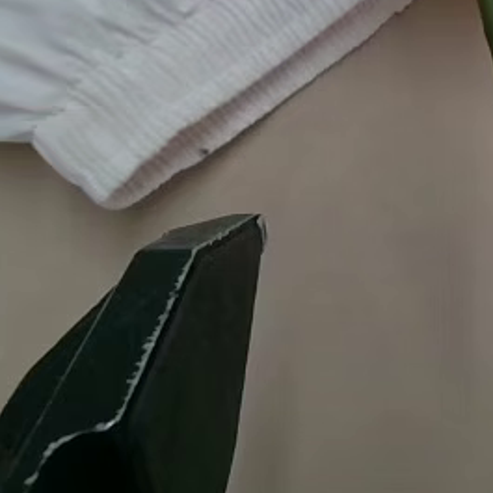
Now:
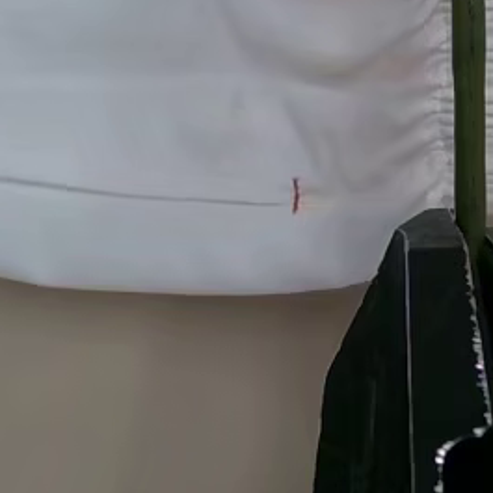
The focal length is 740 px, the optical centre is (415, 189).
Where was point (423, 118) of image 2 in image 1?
out of view
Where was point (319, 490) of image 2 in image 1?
on the gripper
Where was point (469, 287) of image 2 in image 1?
on the gripper
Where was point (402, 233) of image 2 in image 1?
on the gripper
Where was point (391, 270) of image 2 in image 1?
on the gripper
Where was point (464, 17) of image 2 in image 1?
moved
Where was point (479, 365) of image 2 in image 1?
on the gripper
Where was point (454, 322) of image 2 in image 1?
on the gripper
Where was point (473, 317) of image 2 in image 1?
on the gripper
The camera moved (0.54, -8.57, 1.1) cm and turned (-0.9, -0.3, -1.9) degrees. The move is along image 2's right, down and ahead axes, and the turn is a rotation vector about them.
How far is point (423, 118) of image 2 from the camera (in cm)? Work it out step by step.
Same point in image 1: out of view, so can't triangulate
Estimated depth ≈ 13.5 cm
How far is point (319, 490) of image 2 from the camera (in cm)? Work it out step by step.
Same point in image 1: it moves with the camera, so can't triangulate
Estimated depth ≈ 5.6 cm
